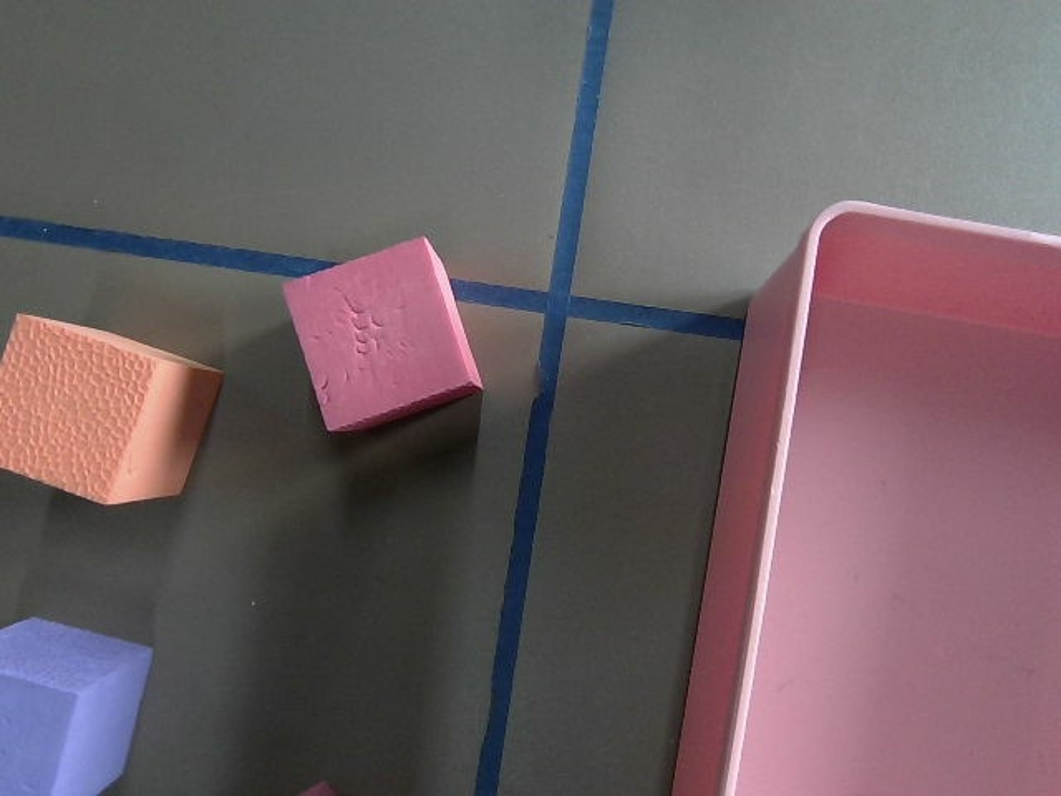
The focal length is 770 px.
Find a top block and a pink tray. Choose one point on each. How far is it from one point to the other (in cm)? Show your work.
Top block: at (377, 322), depth ≈ 30.1 cm
Pink tray: at (879, 655), depth ≈ 34.8 cm
Gap across the image ≈ 26.3 cm
Depth gap = 34.8 − 30.1 = 4.7 cm
Straight-line distance = √(gap across the image² + depth gap²) = √(26.3² + 4.7²) = 26.7 cm
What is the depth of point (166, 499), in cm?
35.7
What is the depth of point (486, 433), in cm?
35.6
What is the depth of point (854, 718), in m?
0.35
